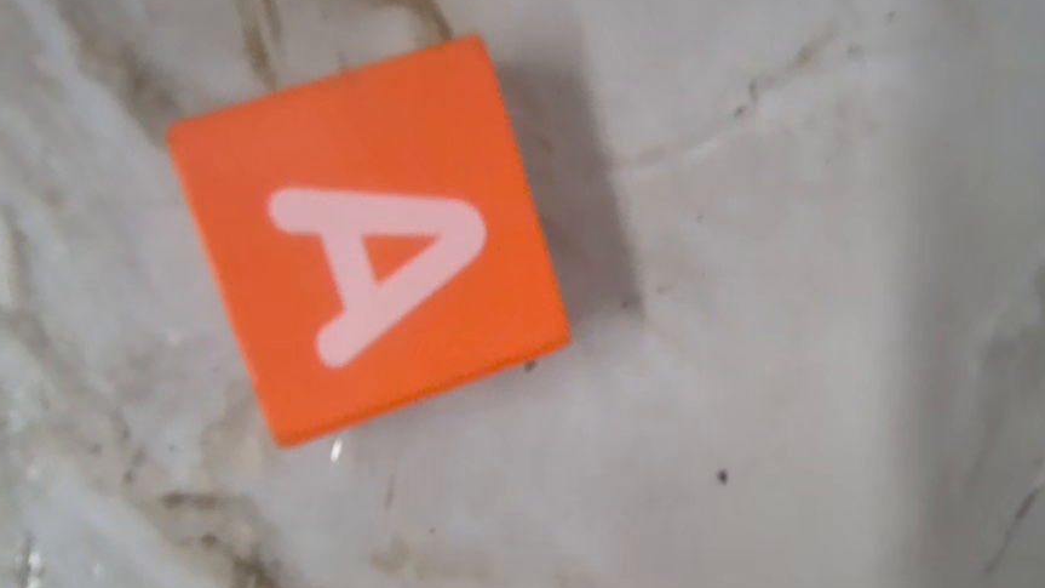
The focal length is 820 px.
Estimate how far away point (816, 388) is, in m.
0.10
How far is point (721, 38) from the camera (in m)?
0.10
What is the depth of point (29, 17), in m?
0.08
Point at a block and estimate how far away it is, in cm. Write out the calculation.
Position in the image: (361, 205)
Endpoints: (221, 288), (529, 193)
Apparent span = sqrt((529 - 221)**2 + (288 - 193)**2) = 322 px
Physical span ~ 2.9 cm
Depth = focal length * physical span / apparent span = 820 * 2.9 / 322 = 7.4 cm
